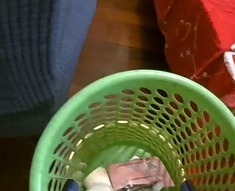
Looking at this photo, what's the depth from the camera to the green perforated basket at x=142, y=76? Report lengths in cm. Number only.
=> 26.2
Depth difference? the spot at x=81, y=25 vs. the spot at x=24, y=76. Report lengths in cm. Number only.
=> 16.9
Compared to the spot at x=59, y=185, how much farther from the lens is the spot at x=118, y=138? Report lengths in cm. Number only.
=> 19.1
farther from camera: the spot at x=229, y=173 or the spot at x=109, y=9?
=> spot at x=109, y=9
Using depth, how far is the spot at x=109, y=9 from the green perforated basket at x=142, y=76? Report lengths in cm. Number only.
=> 100.8
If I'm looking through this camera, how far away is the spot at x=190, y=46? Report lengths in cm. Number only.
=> 55.1
